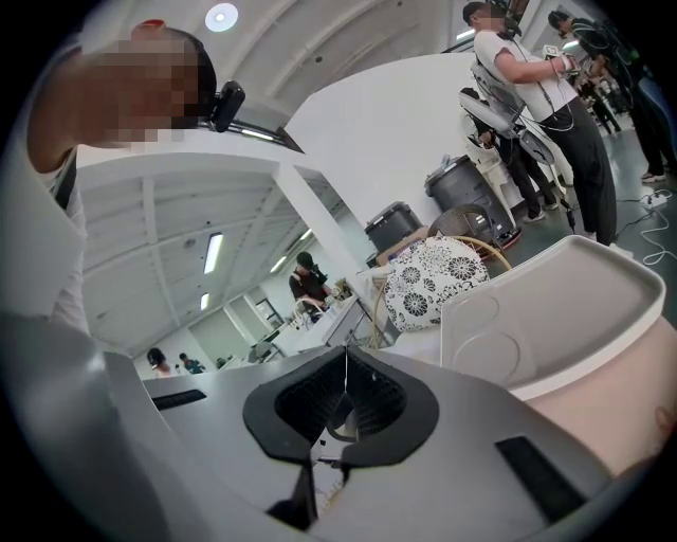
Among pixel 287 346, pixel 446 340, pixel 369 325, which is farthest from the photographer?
pixel 287 346

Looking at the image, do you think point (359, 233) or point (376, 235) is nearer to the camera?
point (376, 235)

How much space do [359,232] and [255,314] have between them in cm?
439.4

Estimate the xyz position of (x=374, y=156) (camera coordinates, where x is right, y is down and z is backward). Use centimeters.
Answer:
(47.8, -167.0, -204.3)

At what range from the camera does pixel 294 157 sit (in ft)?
6.778

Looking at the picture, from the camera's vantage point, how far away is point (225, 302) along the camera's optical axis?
4.445m

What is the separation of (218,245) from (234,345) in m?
3.890

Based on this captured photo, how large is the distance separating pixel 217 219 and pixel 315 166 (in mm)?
1853

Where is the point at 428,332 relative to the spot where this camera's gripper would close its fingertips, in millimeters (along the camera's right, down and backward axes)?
(325, 181, -419)

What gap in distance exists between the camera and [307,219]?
6.208 feet

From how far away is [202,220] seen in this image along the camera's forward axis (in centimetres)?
184.3

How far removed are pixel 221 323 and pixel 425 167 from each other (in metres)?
6.437

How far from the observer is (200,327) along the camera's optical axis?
3817 millimetres

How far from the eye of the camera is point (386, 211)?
163.5cm

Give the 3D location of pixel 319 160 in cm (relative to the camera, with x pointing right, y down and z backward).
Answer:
(-38.9, -188.6, -243.6)

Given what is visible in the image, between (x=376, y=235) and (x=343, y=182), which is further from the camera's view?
(x=343, y=182)

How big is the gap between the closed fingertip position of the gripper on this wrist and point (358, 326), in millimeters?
1587

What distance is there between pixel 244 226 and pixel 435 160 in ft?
11.272

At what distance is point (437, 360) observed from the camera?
23.2 centimetres

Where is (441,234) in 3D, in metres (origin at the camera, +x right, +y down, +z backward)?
(0.922, -0.327, -1.333)

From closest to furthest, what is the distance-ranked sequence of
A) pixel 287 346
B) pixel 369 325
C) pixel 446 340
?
1. pixel 446 340
2. pixel 369 325
3. pixel 287 346

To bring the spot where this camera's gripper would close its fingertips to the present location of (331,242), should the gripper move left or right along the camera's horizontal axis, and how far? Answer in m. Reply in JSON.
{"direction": "left", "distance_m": 0.121}

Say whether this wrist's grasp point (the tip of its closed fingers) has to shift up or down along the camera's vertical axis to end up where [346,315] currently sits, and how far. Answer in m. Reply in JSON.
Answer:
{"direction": "down", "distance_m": 0.400}

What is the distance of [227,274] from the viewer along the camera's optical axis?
12.798 ft

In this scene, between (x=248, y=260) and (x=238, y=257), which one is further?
(x=248, y=260)

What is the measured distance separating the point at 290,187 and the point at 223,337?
5.052 metres

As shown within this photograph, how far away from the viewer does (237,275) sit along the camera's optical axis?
14.213ft
